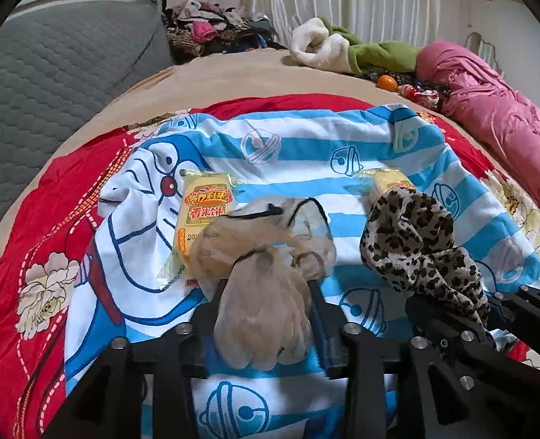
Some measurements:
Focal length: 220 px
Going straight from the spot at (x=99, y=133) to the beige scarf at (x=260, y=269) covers 51cm.
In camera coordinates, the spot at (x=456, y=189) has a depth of 15cm.
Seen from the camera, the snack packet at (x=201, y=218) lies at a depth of 15cm.
